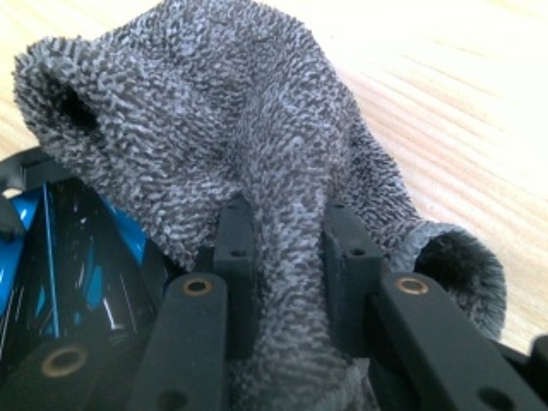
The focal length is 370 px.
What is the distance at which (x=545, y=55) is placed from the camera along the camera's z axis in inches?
6.21

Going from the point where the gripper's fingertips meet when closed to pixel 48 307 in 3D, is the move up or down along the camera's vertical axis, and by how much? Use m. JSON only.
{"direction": "down", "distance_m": 0.020}

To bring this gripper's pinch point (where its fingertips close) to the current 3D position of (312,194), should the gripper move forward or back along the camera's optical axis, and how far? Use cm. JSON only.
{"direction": "back", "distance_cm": 3.7}

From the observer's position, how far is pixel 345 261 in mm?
65

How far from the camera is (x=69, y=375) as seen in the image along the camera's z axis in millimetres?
46

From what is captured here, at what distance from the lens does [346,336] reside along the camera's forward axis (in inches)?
2.75

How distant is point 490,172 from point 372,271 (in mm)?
96

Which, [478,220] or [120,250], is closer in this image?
[120,250]

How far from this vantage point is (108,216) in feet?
0.344

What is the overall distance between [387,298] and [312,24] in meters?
0.146

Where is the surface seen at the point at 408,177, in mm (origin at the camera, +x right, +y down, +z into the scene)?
(48, -10, 138)

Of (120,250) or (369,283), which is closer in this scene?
(369,283)

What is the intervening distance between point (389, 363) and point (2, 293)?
3.93 inches

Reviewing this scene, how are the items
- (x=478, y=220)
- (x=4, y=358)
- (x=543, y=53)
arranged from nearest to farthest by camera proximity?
(x=4, y=358) < (x=478, y=220) < (x=543, y=53)

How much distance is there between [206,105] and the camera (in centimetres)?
9.4

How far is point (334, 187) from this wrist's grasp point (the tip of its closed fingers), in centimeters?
2.8

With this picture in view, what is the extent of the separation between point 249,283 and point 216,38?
68 millimetres

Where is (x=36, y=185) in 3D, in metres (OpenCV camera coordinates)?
(-0.071, -0.006, 0.107)

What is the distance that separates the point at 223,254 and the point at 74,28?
0.564 ft

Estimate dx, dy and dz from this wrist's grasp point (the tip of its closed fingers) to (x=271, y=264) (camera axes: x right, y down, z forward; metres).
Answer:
(-0.002, 0.005, -0.040)

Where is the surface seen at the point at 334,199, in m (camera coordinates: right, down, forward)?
(0.014, -0.001, 0.087)

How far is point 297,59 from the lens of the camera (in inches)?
3.62

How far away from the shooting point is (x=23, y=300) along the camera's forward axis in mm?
95

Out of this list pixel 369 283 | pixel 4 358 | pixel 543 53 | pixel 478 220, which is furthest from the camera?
pixel 543 53

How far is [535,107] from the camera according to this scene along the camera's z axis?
0.148 m

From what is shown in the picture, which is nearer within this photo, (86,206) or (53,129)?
(53,129)

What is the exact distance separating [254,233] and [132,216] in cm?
3.1
